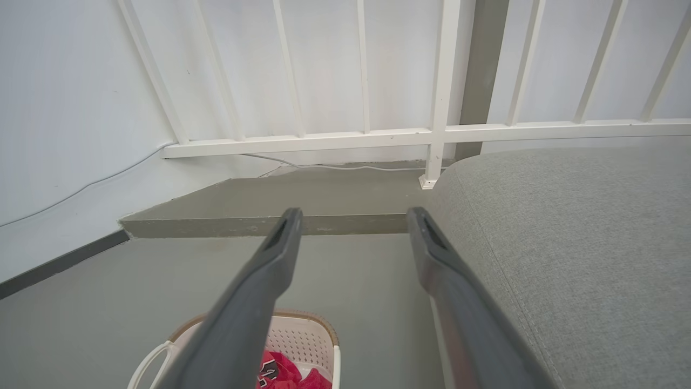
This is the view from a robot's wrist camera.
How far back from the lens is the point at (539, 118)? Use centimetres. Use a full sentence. In this image, the depth of the point at (539, 118) is roughly 78.9 centimetres.
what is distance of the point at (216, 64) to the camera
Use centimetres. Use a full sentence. The distance from the camera to the point at (216, 64) is 70.9 centimetres.
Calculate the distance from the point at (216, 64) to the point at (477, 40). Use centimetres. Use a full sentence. In the real scene, the point at (216, 64) and the point at (477, 40) are separated by 79.4 centimetres, point to point.
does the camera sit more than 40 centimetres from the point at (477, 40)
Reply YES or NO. YES
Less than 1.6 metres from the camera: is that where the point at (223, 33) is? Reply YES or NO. YES
